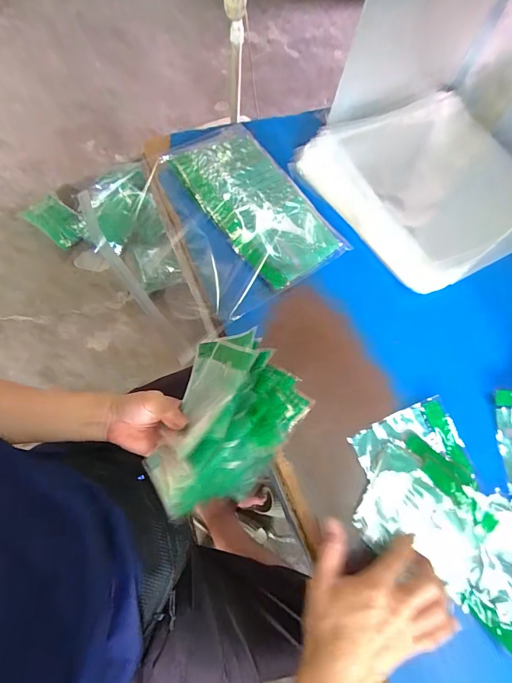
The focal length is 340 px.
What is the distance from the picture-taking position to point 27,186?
1.52 metres

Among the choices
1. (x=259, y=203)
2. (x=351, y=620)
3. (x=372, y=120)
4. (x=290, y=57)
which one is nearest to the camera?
(x=351, y=620)

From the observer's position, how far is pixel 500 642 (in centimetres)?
34.1

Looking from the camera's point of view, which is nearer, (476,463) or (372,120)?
(476,463)

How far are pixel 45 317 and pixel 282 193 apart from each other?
1085mm

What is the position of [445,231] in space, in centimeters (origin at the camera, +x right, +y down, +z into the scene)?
(37.9, -21.7, 69.4)

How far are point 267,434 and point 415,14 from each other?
624 mm

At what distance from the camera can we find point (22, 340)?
1.21 meters

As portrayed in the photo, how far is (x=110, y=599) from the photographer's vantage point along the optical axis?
0.40 meters

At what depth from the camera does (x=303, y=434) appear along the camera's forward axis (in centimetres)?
42.2

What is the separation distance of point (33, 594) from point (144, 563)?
0.619ft

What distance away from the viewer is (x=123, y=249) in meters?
1.33

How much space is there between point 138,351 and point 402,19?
3.514 ft

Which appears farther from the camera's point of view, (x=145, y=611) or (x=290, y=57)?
(x=290, y=57)

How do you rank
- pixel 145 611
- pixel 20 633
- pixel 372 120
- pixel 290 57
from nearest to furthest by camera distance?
pixel 20 633
pixel 145 611
pixel 372 120
pixel 290 57

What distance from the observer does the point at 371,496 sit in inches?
15.37

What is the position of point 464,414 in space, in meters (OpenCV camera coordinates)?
(0.285, 0.100, 0.460)

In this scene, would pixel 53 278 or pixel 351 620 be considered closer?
pixel 351 620

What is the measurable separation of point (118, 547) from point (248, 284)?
0.39m

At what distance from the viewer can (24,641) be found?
25.5 cm

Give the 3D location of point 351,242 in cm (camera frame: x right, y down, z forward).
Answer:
(14.8, -15.2, 54.0)

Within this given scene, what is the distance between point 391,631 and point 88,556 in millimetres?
334

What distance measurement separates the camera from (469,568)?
371 millimetres
